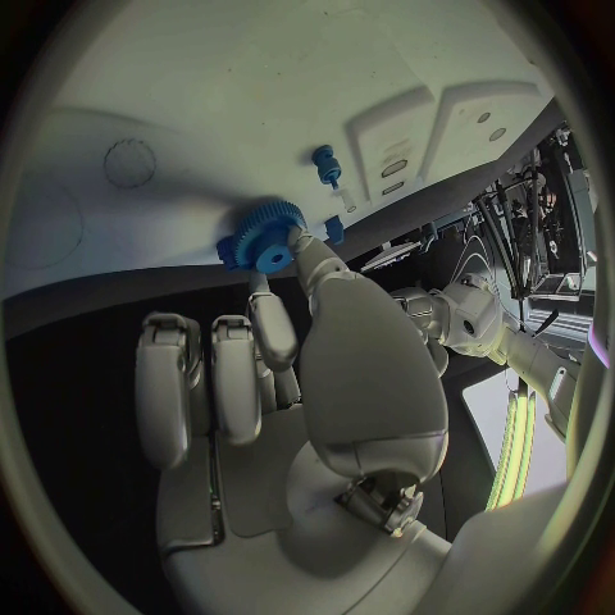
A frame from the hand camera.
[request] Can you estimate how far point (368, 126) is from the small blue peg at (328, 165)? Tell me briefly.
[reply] About 2.9 centimeters.
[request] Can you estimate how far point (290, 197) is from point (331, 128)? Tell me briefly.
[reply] About 5.7 centimeters.
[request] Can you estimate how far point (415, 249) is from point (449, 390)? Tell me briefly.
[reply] About 179.7 centimeters.
